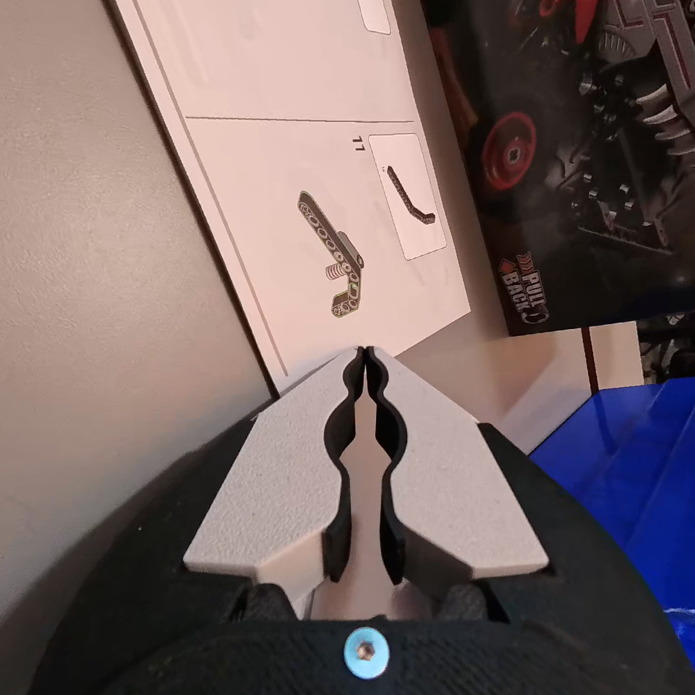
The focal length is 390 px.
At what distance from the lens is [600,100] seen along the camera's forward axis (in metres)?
0.173

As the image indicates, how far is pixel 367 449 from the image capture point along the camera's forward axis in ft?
0.513

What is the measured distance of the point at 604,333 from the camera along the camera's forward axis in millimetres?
364

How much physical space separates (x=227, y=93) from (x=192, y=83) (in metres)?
0.011

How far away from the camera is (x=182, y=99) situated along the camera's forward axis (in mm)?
124

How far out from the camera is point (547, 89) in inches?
7.28

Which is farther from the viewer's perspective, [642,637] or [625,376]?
[625,376]

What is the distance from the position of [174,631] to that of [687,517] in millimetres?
176

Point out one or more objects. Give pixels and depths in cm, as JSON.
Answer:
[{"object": "blue bin", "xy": [652, 496], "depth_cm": 15.5}]

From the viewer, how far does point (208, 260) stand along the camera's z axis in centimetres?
12.4

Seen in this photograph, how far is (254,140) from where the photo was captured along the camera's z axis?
138mm

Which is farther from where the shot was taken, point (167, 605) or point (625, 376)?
point (625, 376)

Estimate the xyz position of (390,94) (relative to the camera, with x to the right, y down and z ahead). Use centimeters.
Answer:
(2.0, -11.2, 18.6)

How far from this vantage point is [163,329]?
0.113 meters

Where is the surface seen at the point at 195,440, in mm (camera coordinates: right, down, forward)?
(-45, 29, 114)

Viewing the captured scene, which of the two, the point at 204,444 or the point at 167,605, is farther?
the point at 204,444

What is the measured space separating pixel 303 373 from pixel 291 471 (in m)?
0.063

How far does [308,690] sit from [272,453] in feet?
0.153
